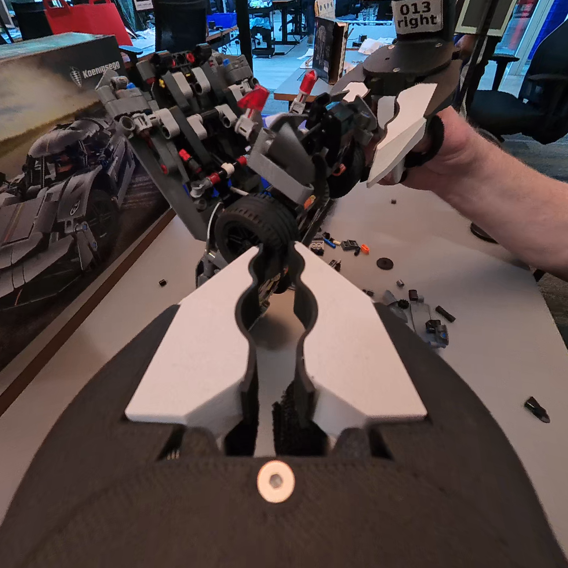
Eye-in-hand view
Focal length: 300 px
How much more depth does the white table at (440, 252) have than pixel (561, 198) (cm)? Round it. Format: JSON
Answer: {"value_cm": 13}
Can you tell me whether pixel (355, 77) or pixel (104, 286) is closer to the camera? Format: JSON
Answer: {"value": "pixel (355, 77)"}
What is the true 3D distance from the white table at (440, 252) to pixel (243, 0) (cm)? Round it. Format: JSON
Answer: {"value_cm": 139}
Compared with pixel (70, 283), is pixel (243, 0) farther from the camera? Format: JSON
Answer: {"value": true}
